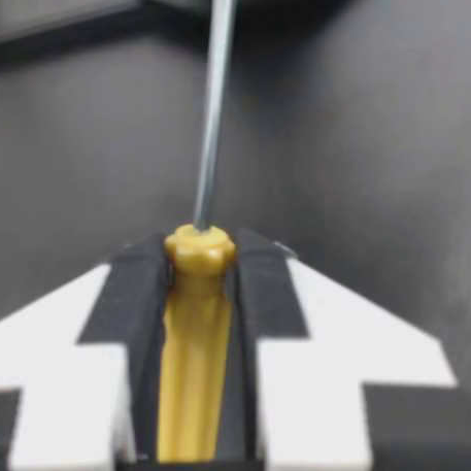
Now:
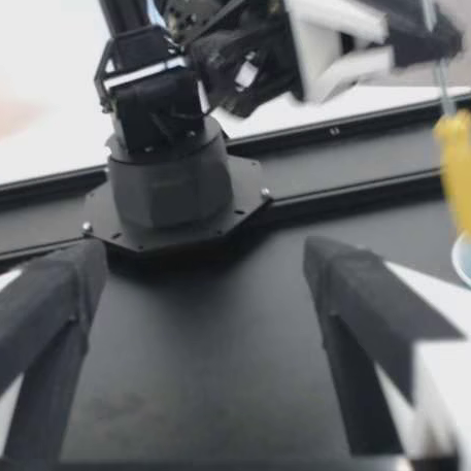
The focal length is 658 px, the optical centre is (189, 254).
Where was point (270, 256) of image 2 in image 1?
[368, 13]
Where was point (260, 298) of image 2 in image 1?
[356, 66]
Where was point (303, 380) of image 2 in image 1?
[413, 166]
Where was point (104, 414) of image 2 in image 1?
[171, 208]
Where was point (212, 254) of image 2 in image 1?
[294, 14]
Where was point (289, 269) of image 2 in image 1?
[392, 29]
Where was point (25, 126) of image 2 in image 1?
out of view
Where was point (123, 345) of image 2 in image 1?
[189, 127]
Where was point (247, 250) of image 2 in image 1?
[338, 8]
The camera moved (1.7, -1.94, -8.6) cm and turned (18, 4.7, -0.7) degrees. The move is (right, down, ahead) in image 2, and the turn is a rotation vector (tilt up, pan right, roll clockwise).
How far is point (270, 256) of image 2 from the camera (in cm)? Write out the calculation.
Match in image 1: (368, 13)
Lens distortion: small
Without the rotation = (368, 13) rotated by (-18, -4.7, 0.7) degrees = (303, 234)
Parallax in x = 303 − 270 = 33 px
Pixels from centre = 303 − 189 = 114 px
Depth = (focal length × move right − pixels from centre × move ahead) / parallax = (658 × 1.7 − 114 × (-8.6)) / 33 = (1118.6 − (-980.4)) / 33 = 2099 / 33 = 63.6 cm
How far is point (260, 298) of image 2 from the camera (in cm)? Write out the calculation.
Match in image 1: (356, 66)
Lens distortion: small
Without the rotation = (356, 66) rotated by (-18, -4.7, 0.7) degrees = (295, 281)
Parallax in x = 295 − 260 = 35 px
Pixels from centre = 295 − 189 = 106 px
Depth = (focal length × move right − pixels from centre × move ahead) / parallax = (658 × 1.7 − 106 × (-8.6)) / 35 = (1118.6 − (-911.6)) / 35 = 2030.2 / 35 = 58.0 cm
